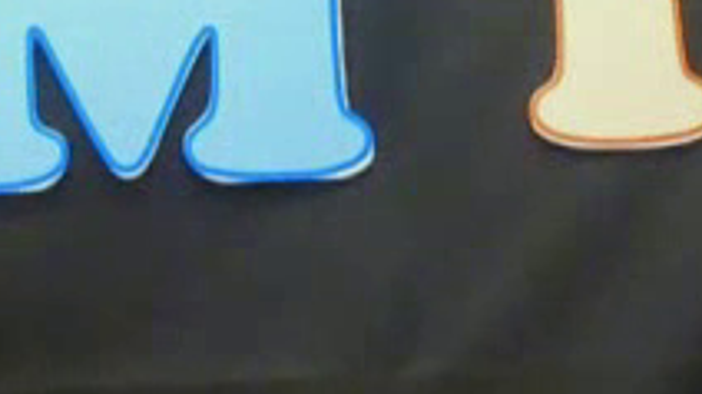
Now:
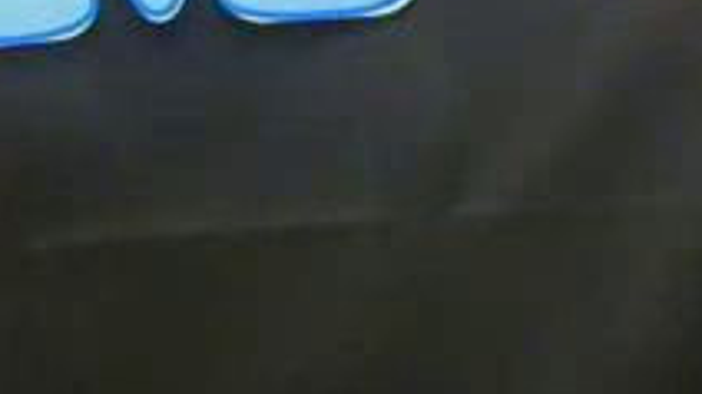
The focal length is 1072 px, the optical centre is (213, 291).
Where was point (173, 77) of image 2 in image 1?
[138, 232]
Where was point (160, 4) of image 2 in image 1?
[129, 161]
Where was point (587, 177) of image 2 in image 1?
[532, 332]
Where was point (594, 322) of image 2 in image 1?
out of view
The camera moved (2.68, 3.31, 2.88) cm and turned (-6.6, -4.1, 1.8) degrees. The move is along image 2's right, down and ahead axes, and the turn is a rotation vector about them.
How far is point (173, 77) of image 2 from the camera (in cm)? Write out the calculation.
In image 1: (138, 232)
Lens distortion: too large to triangulate
Depth ≈ 76.5 cm
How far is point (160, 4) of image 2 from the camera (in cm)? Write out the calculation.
In image 1: (129, 161)
Lens distortion: too large to triangulate
Depth ≈ 74.9 cm
